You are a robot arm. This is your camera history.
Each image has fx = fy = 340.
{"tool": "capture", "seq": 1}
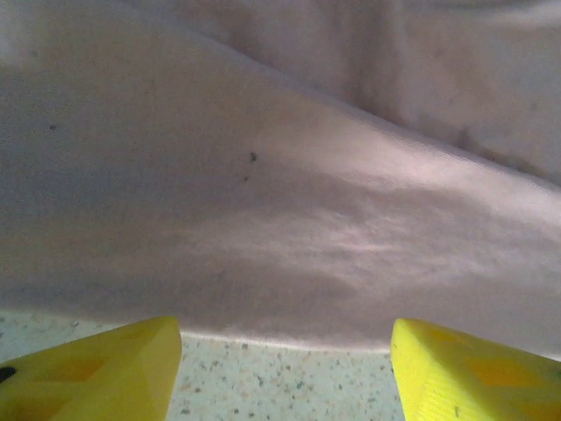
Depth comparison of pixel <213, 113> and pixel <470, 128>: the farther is pixel <470, 128>.
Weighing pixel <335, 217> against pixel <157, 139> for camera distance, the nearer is pixel <157, 139>.
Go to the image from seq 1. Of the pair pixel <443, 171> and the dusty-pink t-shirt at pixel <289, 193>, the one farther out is pixel <443, 171>.
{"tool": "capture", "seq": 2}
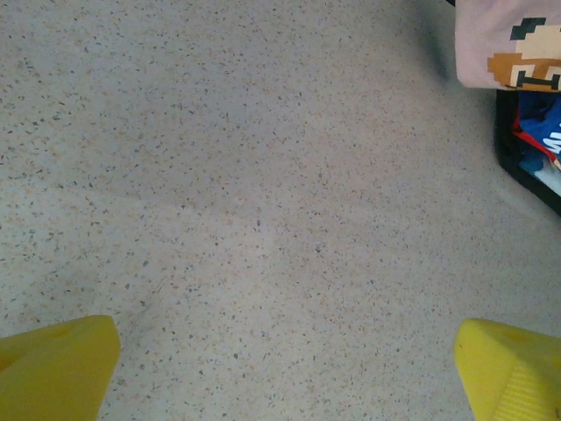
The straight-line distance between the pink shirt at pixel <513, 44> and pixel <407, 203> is 20 centimetres.
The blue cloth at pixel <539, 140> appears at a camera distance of 46 centimetres.
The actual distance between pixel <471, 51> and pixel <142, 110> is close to 38 centimetres.
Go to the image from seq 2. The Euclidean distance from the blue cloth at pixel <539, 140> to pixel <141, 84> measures 50 centimetres.
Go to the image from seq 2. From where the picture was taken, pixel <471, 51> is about 40 centimetres away.
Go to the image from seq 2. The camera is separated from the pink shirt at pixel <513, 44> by 37 centimetres.
